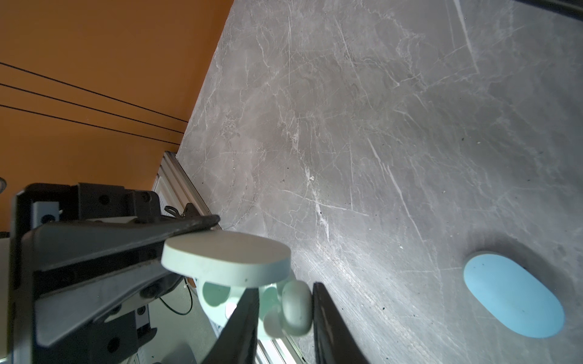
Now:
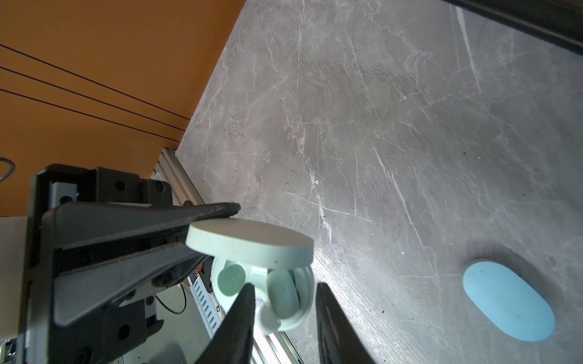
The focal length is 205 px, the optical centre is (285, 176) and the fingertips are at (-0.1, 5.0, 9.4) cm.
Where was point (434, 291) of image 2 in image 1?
[435, 286]
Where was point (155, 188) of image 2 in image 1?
[142, 198]
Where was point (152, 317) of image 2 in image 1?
[146, 326]
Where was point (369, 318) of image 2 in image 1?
[369, 315]
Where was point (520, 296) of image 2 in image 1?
[525, 289]
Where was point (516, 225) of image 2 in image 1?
[521, 213]
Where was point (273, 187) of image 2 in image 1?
[270, 185]
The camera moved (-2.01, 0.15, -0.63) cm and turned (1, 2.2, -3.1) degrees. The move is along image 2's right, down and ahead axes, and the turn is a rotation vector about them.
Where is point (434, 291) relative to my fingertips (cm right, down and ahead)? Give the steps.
Match in image 1: (435, 286)
Lens distortion: small
Without the rotation = (435, 286) rotated by (-1, -2.2, 3.1) degrees = (419, 295)
Shift in x = 419 − 434 = -15 px
Pixels from centre = 419 − 285 = 134 px
Depth = (focal length × move right − pixels from centre × move ahead) ÷ shift = (205 × (-2.01) − 134 × (-0.63)) ÷ (-15) = (-412.05 − (-84.42)) ÷ (-15) = -327.63 ÷ (-15) = 21.8 cm
Right of the camera ≈ 16.0 cm
Down from the camera ≈ 11.5 cm
Offset = (right, down, depth) − fingertips = (16.0, 11.5, 21.8) − (-0.1, 5.0, 9.4) = (16.1, 6.5, 12.4) cm
Between the fingers? no
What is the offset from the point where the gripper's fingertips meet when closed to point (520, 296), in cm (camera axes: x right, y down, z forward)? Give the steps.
Match in image 1: (525, 289)
Lens distortion: small
Without the rotation = (525, 289) rotated by (-1, -2.2, 3.1) degrees = (503, 301)
Shift in x = 503 − 520 = -17 px
Pixels from centre = 503 − 285 = 218 px
Depth = (focal length × move right − pixels from centre × move ahead) ÷ shift = (205 × (-2.01) − 218 × (-0.63)) ÷ (-17) = (-412.05 − (-137.34)) ÷ (-17) = -274.71 ÷ (-17) = 16.2 cm
Right of the camera ≈ 18.7 cm
Down from the camera ≈ 8.9 cm
Offset = (right, down, depth) − fingertips = (18.7, 8.9, 16.2) − (-0.1, 5.0, 9.4) = (18.8, 3.9, 6.8) cm
Between the fingers? no
